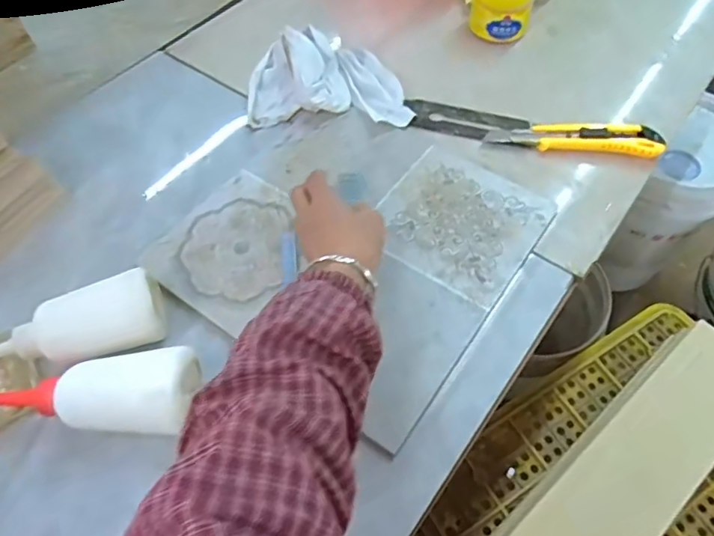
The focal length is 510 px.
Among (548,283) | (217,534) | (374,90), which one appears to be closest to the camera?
(217,534)

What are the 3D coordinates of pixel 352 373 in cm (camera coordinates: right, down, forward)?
(-0.3, 6.5, 31.2)

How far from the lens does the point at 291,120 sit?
1.976ft

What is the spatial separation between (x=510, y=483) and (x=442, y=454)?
1.386 ft

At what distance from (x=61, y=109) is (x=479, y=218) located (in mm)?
509

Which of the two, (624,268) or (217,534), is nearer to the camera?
(217,534)

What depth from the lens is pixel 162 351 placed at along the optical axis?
384 millimetres

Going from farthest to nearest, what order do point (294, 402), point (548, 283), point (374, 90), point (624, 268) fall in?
point (624, 268)
point (374, 90)
point (548, 283)
point (294, 402)

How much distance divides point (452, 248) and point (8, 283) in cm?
42.4

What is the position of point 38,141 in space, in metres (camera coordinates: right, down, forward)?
(-0.360, -0.143, 0.578)

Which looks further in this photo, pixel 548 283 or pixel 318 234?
pixel 548 283

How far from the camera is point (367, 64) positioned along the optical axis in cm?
63.6

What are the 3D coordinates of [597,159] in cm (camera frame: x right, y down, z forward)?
(25.7, -11.6, 54.7)

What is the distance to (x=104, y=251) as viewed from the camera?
507 millimetres

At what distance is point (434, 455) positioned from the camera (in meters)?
0.395

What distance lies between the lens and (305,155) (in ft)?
1.831

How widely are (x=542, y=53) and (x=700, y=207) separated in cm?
52.2

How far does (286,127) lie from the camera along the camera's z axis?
59.2 cm

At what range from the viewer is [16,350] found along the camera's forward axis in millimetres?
407

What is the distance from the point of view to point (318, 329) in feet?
0.965

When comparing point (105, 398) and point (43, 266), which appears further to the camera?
point (43, 266)

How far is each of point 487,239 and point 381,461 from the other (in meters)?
0.230

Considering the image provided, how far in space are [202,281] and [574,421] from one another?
624mm
